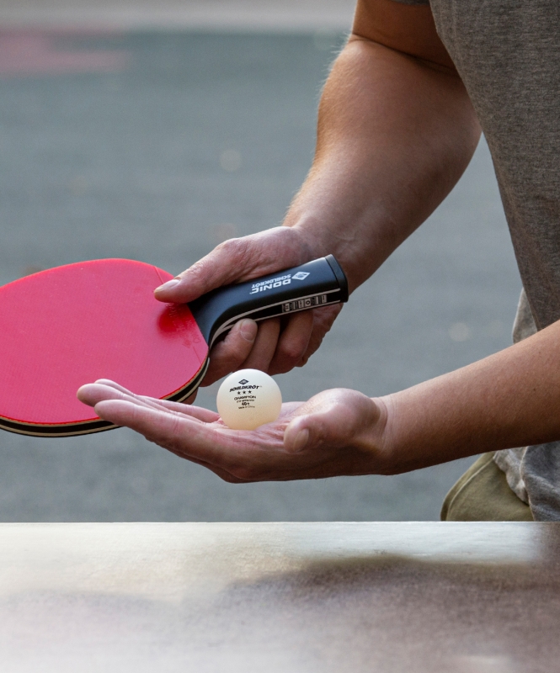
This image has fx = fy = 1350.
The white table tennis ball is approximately 4.0 centimeters in width.
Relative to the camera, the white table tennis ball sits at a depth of 84.8 centimeters.
